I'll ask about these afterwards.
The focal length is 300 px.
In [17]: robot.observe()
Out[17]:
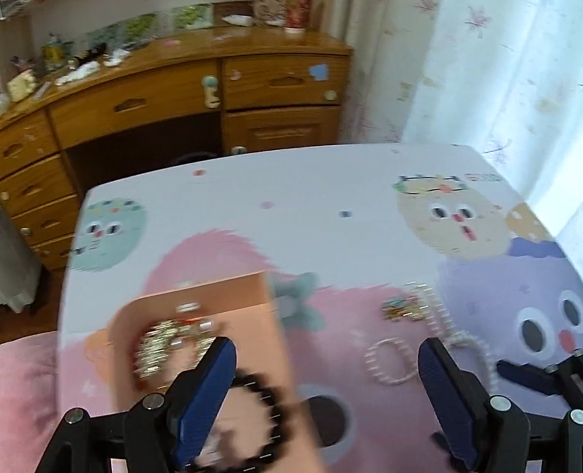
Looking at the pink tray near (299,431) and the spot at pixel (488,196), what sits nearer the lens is the pink tray near (299,431).
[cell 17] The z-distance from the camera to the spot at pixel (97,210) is 33 cm.
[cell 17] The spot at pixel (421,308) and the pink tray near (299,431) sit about 16 cm from each other.
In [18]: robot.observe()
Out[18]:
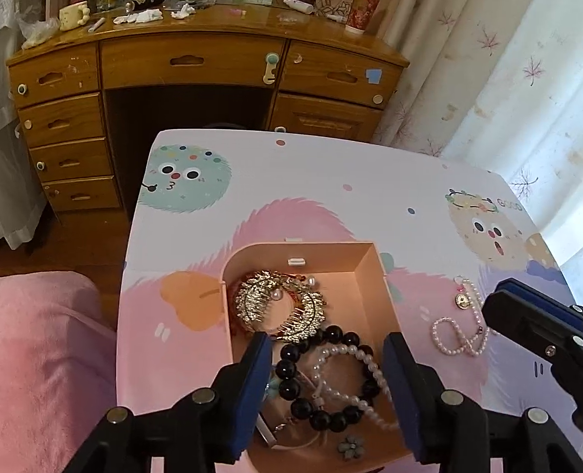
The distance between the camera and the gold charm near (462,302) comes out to 29 cm.
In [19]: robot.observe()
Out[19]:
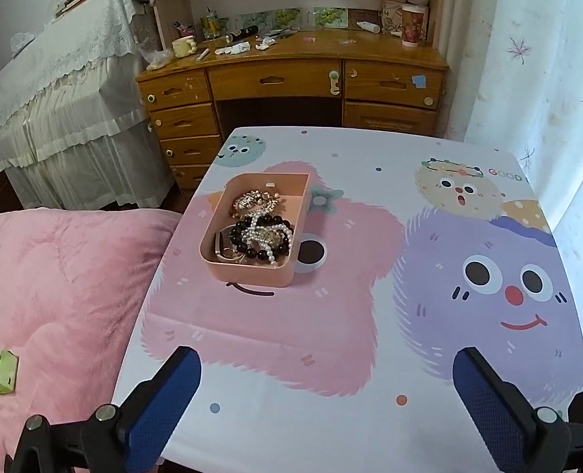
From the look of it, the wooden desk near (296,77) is 93 cm from the camera.
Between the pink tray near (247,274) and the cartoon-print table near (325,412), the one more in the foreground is the cartoon-print table.
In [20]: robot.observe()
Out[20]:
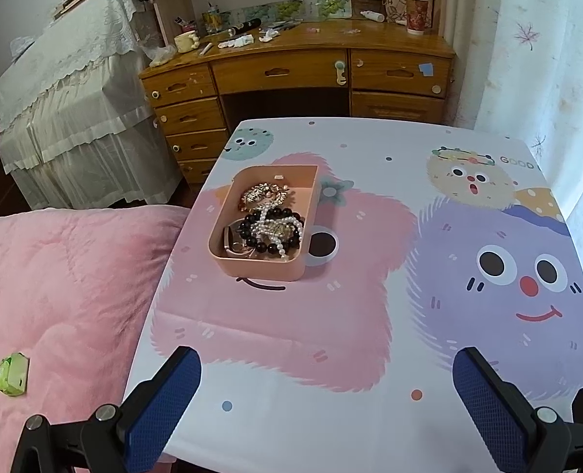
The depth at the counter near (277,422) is 28 cm.
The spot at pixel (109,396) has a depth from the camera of 46 cm.
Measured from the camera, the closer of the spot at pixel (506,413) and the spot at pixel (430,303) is the spot at pixel (506,413).
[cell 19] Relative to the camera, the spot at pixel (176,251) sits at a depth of 45 cm.
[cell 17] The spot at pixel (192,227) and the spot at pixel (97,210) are 15 cm apart.
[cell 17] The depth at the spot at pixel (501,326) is 24 cm.
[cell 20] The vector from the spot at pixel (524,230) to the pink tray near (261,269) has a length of 41 cm.
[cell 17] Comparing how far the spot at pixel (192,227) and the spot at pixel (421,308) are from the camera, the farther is the spot at pixel (192,227).
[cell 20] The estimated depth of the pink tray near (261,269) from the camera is 37 cm.
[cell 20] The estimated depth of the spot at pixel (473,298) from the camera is 32 cm.
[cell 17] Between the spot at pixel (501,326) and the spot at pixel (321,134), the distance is 76 cm.
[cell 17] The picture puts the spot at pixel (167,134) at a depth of 75 cm.
